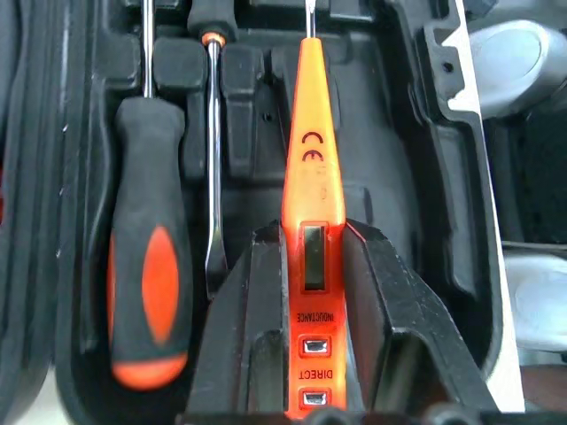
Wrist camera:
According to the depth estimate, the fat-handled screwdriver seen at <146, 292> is 0.10 m from the camera.
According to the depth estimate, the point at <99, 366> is 0.10 m from the camera.
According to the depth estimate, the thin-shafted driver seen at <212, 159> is 0.12 m from the camera.
